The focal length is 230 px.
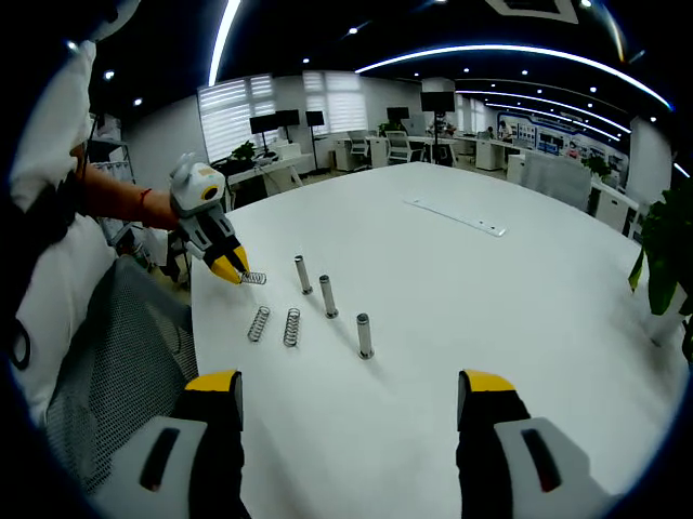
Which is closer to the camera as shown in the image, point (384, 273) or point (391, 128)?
point (384, 273)

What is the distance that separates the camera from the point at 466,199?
609 millimetres

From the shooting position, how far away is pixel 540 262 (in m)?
0.32

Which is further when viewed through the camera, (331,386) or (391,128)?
(391,128)

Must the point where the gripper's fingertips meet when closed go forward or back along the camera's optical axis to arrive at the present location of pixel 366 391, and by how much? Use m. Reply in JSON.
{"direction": "forward", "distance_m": 0.072}

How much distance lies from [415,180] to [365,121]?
516.7cm

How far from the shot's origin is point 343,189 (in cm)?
77.5

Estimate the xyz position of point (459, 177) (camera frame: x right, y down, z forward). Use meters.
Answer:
(0.466, -0.386, 0.845)

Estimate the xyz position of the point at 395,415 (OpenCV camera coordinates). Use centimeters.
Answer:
(4.1, 13.5, 17.3)

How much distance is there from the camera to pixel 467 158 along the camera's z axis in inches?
206.45

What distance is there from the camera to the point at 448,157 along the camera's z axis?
3700 mm

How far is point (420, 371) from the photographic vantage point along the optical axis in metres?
0.21

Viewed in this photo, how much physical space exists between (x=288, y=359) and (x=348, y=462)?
0.13 metres

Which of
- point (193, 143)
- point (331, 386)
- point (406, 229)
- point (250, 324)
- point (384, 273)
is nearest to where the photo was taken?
point (331, 386)

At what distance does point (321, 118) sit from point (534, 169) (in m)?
4.55

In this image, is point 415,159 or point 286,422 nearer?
point 286,422

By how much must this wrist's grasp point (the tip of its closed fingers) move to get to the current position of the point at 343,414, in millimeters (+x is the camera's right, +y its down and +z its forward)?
(-11, 74, 54)

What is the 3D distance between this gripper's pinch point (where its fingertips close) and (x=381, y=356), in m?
0.12

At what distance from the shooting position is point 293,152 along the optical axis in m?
2.24

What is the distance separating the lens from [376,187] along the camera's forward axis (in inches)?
29.98

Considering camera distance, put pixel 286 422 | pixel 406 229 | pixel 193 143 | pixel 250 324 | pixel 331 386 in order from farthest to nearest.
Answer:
pixel 193 143 > pixel 406 229 > pixel 250 324 > pixel 331 386 > pixel 286 422

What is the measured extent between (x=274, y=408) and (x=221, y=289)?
254mm

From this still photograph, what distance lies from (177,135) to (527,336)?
16.831 feet

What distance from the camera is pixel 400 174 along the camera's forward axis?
0.92m

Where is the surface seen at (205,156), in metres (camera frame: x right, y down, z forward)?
(-2.841, -2.181, 3.394)

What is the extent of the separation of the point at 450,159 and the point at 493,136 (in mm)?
2514

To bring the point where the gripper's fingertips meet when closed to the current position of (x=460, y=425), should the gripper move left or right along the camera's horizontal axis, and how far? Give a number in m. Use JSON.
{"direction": "right", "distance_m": 0.043}
